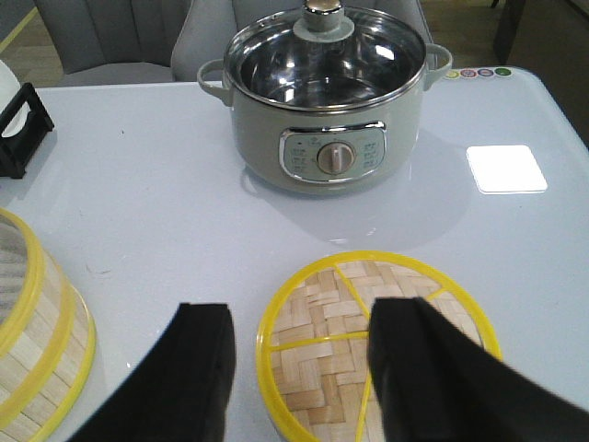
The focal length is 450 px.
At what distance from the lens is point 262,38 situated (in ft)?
1.900

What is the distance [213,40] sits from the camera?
0.840m

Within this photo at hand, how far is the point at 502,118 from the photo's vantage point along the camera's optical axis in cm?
67.4

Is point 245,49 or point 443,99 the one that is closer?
point 245,49

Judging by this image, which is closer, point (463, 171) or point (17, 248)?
point (17, 248)

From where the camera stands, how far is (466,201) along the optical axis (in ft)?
1.857

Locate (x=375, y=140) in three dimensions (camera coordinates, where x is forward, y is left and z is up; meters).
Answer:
(0.498, -0.093, 0.077)

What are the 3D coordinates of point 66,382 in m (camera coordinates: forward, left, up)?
(0.402, 0.198, -0.151)

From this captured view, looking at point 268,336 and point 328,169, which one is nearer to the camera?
point 268,336

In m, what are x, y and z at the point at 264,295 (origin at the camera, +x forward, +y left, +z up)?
(0.487, 0.029, -0.091)

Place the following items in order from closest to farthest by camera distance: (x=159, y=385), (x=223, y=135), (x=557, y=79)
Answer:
(x=159, y=385) < (x=223, y=135) < (x=557, y=79)

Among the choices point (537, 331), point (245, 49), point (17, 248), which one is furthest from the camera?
point (245, 49)

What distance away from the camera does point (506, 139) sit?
2.104 ft

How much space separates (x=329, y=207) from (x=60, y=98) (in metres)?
0.506

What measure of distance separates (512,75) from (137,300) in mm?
669

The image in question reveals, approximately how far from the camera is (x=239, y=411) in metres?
0.407

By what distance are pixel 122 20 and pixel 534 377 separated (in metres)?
1.397

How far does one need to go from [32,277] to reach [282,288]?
0.224m

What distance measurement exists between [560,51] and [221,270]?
1.309 m

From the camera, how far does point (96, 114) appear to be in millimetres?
727

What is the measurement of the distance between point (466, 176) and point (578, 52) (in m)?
0.951

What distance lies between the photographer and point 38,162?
0.651m

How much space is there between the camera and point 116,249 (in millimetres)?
538
